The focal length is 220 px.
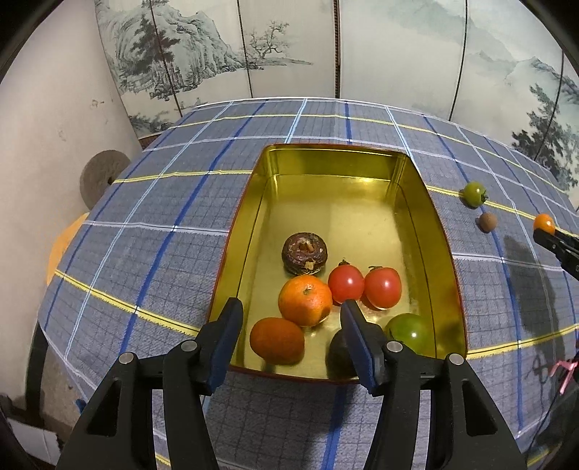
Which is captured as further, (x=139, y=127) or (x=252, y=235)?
(x=139, y=127)

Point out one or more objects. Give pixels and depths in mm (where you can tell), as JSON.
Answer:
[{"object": "dark brown fruit", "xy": [305, 253], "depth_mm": 185}, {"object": "gold-lined red tin", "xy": [326, 163], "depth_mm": 258}, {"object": "loose green tomato", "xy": [474, 193], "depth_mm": 217}, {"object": "painted folding screen", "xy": [290, 47]}]

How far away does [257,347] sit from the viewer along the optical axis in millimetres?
134

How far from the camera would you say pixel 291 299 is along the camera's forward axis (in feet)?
0.504

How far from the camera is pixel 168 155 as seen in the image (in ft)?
1.192

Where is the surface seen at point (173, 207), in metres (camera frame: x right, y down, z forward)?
(-0.157, -0.050, 0.268)

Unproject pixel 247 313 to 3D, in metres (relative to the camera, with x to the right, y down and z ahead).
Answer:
(-0.036, 0.058, 0.180)

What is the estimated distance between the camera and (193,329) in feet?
0.571

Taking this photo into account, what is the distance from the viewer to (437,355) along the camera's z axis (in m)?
0.138

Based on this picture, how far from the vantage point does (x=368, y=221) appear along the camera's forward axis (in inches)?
9.05

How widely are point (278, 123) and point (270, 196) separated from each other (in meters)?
0.226

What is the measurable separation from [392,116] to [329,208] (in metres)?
0.361

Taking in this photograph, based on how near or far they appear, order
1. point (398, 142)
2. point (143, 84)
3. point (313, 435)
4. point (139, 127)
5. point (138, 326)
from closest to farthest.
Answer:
point (313, 435), point (138, 326), point (398, 142), point (143, 84), point (139, 127)

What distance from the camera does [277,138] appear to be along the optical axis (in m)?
0.353

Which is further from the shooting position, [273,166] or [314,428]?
[273,166]

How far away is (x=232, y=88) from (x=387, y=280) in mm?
1221

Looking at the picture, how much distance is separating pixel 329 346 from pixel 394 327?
0.174ft

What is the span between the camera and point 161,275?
0.681 feet
